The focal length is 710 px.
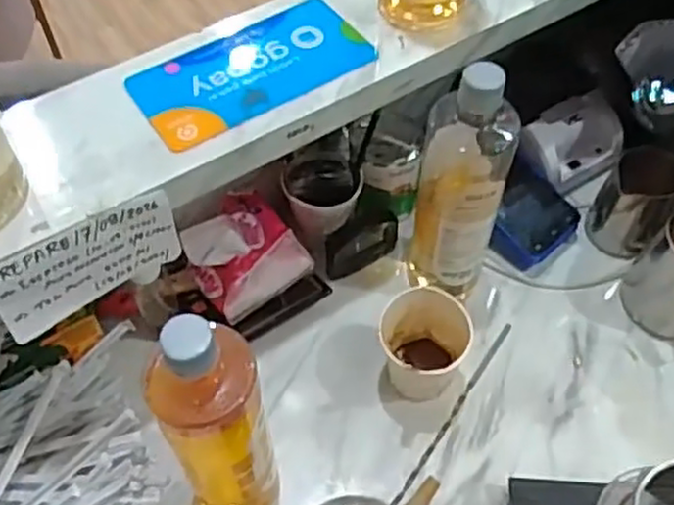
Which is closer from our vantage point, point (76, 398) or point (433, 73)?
point (433, 73)

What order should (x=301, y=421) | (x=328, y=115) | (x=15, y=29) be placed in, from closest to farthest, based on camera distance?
(x=328, y=115) < (x=301, y=421) < (x=15, y=29)

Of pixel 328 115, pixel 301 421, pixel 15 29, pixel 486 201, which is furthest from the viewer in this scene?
pixel 15 29

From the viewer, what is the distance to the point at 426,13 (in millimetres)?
566

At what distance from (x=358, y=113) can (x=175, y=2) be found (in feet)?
6.26

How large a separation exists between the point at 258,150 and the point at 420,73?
0.14 meters

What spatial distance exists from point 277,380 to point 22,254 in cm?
28.5

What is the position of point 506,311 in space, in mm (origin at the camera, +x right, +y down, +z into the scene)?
(165, 58, 706)

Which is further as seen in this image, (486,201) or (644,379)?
(644,379)

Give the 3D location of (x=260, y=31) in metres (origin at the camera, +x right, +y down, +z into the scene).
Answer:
(-0.061, -0.176, 0.562)

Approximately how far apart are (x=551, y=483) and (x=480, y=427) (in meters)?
0.08

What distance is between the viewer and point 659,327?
27.34 inches

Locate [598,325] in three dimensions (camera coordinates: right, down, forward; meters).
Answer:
(0.251, 0.070, 0.701)

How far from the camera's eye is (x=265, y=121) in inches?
20.18

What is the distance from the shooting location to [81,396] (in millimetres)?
638

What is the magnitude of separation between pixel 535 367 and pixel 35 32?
57.38 inches

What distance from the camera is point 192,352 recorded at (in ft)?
1.28

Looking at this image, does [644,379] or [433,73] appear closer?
[433,73]

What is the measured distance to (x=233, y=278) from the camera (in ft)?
2.12

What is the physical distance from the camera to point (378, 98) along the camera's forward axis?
0.54 meters

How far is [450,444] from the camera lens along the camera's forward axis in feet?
2.08

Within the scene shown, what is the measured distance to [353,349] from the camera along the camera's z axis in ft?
2.23

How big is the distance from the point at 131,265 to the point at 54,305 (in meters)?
0.06
